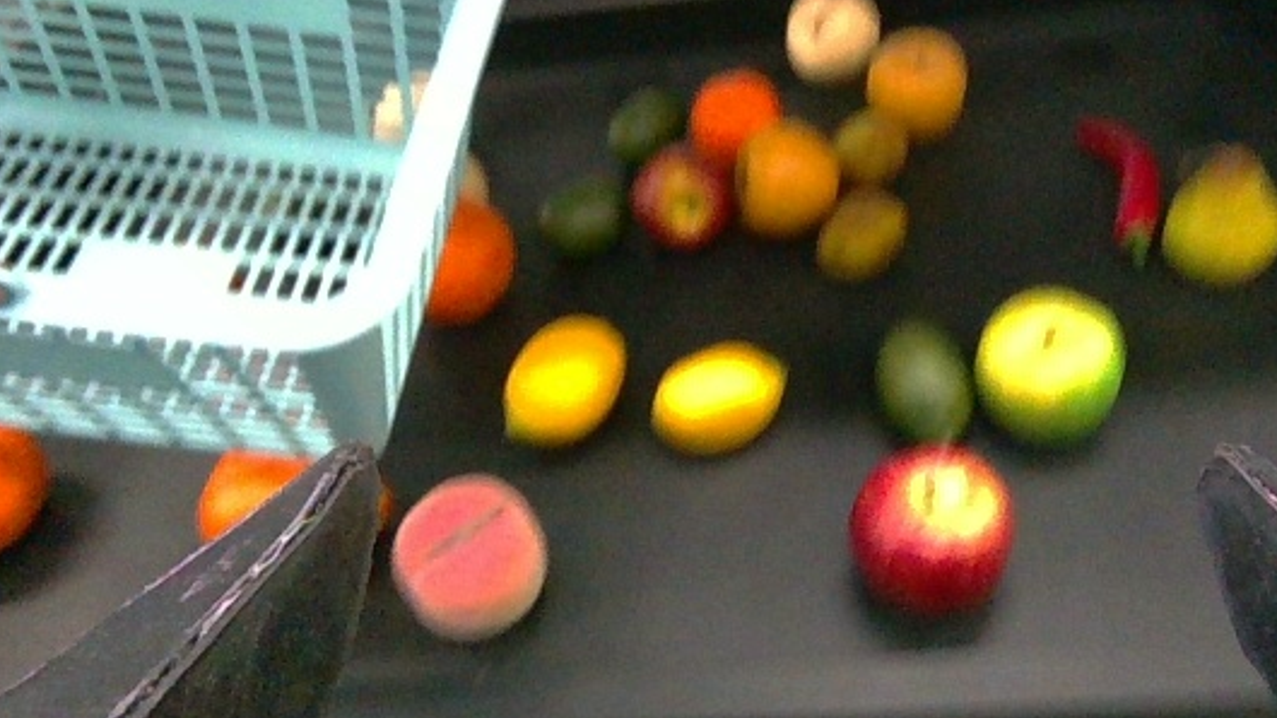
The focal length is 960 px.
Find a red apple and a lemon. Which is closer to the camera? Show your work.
Red apple: at (931, 521), depth ≈ 47.2 cm
Lemon: at (567, 369), depth ≈ 60.5 cm
Compare the depths: 47.2 < 60.5
Closer to the camera: red apple
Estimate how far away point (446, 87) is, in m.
0.378
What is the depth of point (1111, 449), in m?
0.567
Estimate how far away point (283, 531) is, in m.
0.081
